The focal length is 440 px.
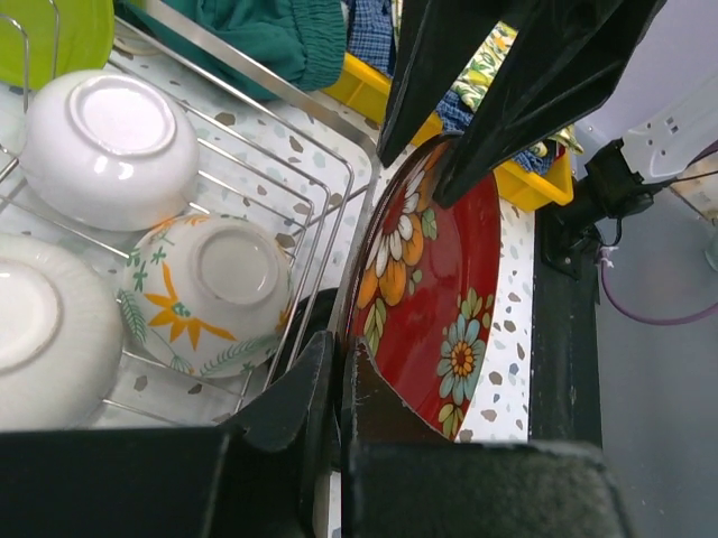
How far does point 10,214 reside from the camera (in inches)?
11.38

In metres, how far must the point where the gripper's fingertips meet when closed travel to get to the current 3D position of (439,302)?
0.080

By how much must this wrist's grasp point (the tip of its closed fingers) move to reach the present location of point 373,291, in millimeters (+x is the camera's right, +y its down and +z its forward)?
(11, -17, 11)

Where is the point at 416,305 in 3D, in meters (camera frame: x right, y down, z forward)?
(0.022, 0.015, 0.195)

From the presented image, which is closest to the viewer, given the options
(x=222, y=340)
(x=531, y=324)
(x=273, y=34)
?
(x=222, y=340)

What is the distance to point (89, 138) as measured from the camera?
253mm

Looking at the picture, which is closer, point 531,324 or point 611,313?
point 531,324

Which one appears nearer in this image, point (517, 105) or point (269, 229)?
point (517, 105)

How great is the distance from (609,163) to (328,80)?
35.6 centimetres

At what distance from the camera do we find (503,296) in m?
0.513

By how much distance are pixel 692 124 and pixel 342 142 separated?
0.359 m

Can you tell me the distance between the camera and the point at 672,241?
2.672 ft

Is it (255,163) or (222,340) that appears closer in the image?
(222,340)

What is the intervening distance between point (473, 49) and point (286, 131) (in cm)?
29.6

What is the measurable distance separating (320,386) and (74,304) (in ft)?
0.595

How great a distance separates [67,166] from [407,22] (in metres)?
0.218

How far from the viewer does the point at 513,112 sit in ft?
0.476

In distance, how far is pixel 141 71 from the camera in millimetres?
382

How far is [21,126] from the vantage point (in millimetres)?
313

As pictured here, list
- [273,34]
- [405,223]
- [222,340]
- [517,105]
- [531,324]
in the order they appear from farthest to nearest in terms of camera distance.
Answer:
[531,324] → [273,34] → [222,340] → [405,223] → [517,105]

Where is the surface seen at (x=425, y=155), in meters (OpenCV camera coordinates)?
(0.021, -0.042, 0.155)

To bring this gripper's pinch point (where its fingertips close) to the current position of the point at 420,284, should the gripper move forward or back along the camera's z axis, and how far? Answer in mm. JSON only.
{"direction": "forward", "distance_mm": 45}

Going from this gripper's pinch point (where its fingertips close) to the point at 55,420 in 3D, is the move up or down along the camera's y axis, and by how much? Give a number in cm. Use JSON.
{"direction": "down", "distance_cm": 4.8}

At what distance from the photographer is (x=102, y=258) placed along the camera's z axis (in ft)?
1.008

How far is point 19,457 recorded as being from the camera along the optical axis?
0.032 metres

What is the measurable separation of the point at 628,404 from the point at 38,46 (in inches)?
27.35

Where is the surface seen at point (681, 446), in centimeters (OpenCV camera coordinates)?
(41.9, 23.2, 57.5)
